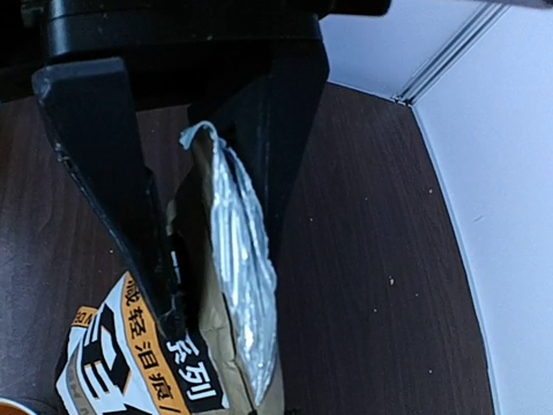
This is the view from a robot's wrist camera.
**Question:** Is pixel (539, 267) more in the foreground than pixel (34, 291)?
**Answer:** no

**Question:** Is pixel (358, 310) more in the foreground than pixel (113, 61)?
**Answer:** no

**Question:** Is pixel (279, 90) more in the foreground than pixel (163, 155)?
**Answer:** yes

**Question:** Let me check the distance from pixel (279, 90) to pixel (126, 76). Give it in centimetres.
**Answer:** 3.9 cm

